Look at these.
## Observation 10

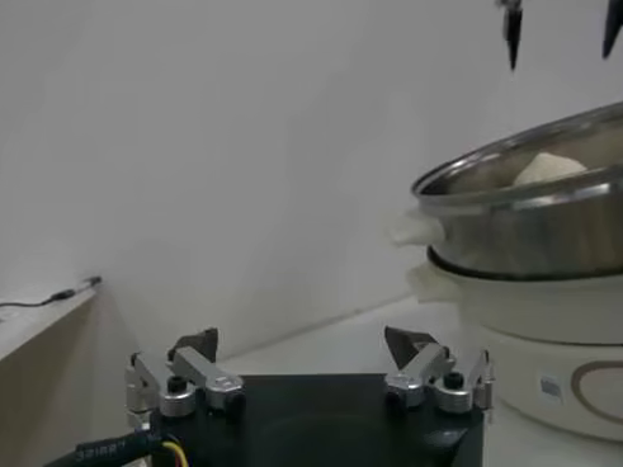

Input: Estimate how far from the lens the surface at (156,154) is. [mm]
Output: 676
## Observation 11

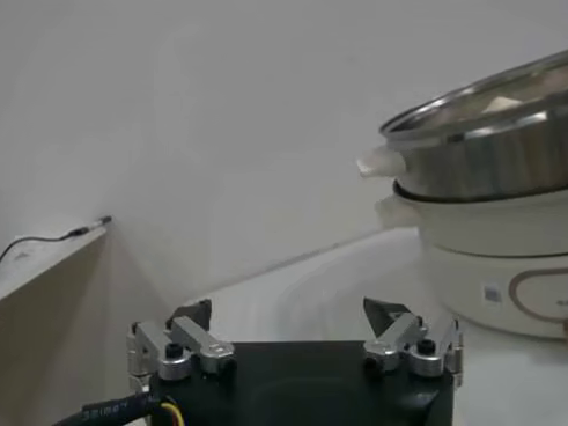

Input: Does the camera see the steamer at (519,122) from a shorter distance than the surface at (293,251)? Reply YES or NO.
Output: YES.
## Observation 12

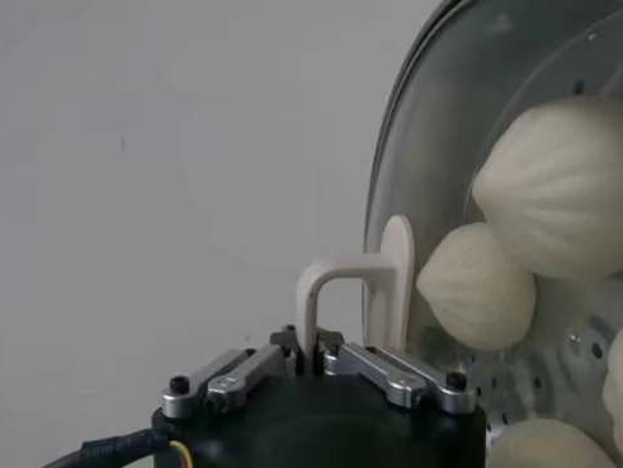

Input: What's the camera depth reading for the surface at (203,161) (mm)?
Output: 458
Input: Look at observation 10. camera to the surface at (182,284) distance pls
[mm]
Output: 728
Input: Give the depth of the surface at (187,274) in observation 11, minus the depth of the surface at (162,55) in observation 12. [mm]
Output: 354
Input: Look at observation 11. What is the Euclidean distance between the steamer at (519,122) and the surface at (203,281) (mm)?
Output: 651
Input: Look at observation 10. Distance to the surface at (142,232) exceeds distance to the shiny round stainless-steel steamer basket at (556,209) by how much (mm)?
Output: 408
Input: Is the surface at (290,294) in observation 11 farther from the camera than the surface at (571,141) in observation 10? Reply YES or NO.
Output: YES.
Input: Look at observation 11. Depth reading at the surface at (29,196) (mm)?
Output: 743
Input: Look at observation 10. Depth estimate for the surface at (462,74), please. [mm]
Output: 676
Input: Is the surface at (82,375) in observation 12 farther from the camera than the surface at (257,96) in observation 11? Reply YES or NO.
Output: NO.
